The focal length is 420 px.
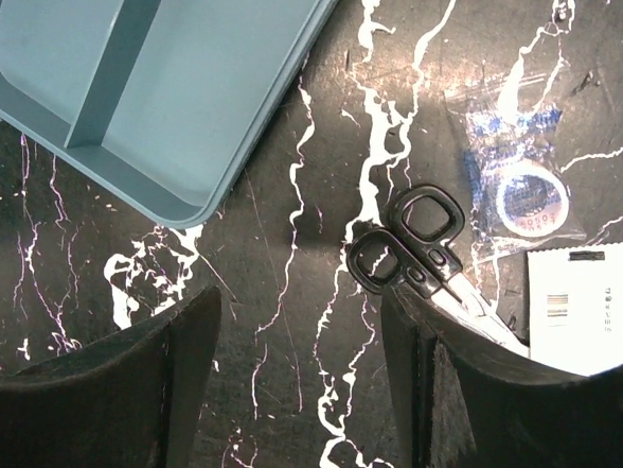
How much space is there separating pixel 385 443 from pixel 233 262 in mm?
138

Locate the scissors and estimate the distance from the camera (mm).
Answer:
(412, 247), 205 mm

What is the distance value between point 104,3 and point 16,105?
0.067 m

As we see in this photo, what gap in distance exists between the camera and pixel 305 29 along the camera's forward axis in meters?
0.166

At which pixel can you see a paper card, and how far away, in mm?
(598, 306), 195 mm

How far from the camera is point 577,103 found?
0.177 metres

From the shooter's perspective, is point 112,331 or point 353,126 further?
point 112,331

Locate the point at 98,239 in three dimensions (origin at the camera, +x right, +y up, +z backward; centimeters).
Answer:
(-12.3, -0.3, -24.2)

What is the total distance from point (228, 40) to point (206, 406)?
20.9 centimetres

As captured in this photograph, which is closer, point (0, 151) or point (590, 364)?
point (590, 364)

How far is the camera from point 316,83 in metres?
0.197

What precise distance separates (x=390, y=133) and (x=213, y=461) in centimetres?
23.3

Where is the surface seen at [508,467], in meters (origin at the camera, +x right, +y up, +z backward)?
(0.029, -0.034, -0.059)

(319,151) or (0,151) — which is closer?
(319,151)

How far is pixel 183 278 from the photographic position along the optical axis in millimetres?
238

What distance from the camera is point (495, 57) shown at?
0.589ft

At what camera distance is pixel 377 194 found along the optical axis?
204 mm

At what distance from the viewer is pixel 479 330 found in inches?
8.24

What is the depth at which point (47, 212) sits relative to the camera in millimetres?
244
